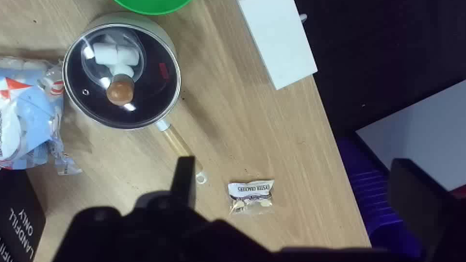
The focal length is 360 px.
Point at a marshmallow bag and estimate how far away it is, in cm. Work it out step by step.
Position in the image: (10, 115)
Edge pixels: (4, 57), (24, 169)
Size in the image = sqrt((24 - 4)**2 + (169 - 57)**2) = 114 px
Real size ~ 18.3 cm
Depth = focal length * real size / size in the image = 360 * 18.3 / 114 = 57.8 cm
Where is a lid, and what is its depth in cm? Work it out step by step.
Position in the image: (150, 98)
Edge pixels: (63, 76), (179, 76)
Size in the image = 179 - 63 = 116 px
Real size ~ 16.2 cm
Depth = focal length * real size / size in the image = 360 * 16.2 / 116 = 50.3 cm
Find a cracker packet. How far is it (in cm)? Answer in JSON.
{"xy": [251, 197], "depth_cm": 78.6}
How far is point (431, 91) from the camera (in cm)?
160.5
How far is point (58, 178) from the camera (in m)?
0.70
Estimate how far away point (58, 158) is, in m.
0.64
